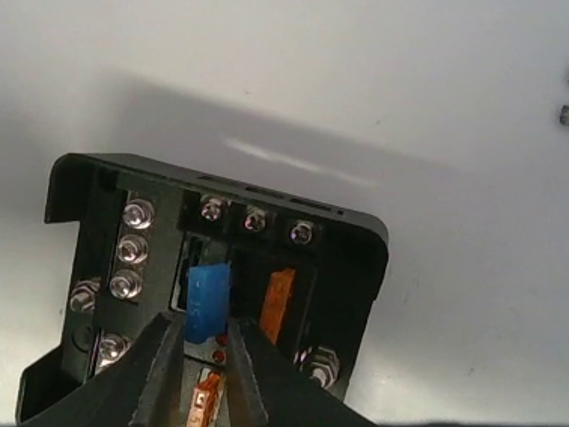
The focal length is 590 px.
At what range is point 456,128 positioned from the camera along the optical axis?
16.2 cm

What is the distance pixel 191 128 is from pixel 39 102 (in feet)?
0.170

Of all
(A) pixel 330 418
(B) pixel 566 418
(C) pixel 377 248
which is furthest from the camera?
(B) pixel 566 418

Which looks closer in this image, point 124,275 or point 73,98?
point 124,275

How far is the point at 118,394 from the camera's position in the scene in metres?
0.087

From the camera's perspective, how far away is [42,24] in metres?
0.180

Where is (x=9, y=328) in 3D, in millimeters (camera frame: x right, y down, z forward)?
(-95, 40, 194)

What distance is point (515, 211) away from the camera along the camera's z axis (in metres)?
0.162

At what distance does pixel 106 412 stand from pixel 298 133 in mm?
107

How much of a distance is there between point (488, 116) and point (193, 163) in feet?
0.266

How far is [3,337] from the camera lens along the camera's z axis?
19.5 centimetres

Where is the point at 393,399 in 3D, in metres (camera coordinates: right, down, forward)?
(0.031, 0.054, 0.172)

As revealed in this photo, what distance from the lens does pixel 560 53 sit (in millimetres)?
156

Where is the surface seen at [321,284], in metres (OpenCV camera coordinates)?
(0.009, 0.018, 0.150)

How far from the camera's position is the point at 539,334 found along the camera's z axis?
0.164 m

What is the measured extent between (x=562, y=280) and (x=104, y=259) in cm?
12.1

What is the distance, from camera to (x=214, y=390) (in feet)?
0.508

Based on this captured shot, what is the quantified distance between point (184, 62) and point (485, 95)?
8.2 cm

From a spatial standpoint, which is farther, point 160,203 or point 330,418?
point 160,203

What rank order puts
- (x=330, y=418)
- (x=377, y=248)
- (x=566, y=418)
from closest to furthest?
(x=330, y=418) → (x=377, y=248) → (x=566, y=418)

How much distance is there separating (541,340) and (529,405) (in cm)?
1.9

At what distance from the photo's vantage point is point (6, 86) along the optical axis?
18.4cm

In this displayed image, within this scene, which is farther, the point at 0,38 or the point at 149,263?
the point at 0,38
